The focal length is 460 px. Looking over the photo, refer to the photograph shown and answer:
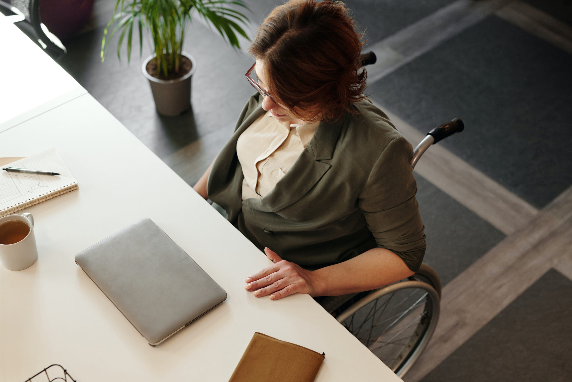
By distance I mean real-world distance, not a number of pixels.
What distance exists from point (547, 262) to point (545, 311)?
0.25 metres

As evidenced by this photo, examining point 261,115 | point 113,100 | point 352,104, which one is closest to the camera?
point 352,104

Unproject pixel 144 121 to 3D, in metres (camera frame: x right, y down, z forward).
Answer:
(-0.78, -0.38, 2.54)

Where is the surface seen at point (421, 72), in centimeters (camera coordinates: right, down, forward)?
(84, -73, 288)

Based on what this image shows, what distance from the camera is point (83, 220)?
109 centimetres

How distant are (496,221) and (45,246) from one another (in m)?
1.90

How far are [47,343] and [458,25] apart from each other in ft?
10.6

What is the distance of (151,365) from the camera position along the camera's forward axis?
0.88 meters

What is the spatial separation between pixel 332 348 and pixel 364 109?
55 centimetres

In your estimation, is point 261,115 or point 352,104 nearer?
point 352,104

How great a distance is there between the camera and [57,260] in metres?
1.02

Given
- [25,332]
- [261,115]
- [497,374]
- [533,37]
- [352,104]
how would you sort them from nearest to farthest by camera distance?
[25,332] < [352,104] < [261,115] < [497,374] < [533,37]

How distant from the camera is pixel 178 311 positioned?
3.04 feet

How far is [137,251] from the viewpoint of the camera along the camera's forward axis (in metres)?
1.02

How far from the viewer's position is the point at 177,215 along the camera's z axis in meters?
1.12

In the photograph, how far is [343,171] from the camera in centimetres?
107

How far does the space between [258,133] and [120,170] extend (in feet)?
1.23

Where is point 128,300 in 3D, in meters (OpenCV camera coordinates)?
(-0.32, 0.22, 0.94)

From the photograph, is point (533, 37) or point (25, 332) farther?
point (533, 37)

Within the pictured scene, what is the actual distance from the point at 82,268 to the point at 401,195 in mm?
710

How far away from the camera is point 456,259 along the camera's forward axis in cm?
203

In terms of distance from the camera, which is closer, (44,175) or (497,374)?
(44,175)

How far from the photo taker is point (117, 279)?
3.18 feet
